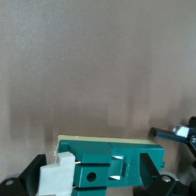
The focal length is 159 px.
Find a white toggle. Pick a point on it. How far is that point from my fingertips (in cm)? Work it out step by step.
Where the fingertips would meet: pixel (93, 156), depth ≈ 16.4 cm
White toggle: pixel (55, 179), depth ≈ 12.4 cm
Ahead = object depth - fingertip depth = 12.4 - 16.4 = -4.0 cm
Right of the fingertips ≈ -2.7 cm
Down from the fingertips ≈ 0.5 cm
Straight-line distance = √(ahead² + right² + down²) = √((-4.0)² + (-2.7)² + 0.5²) = 4.9 cm
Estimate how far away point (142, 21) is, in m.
0.19
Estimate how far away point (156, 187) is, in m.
0.09
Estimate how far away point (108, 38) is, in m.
0.18
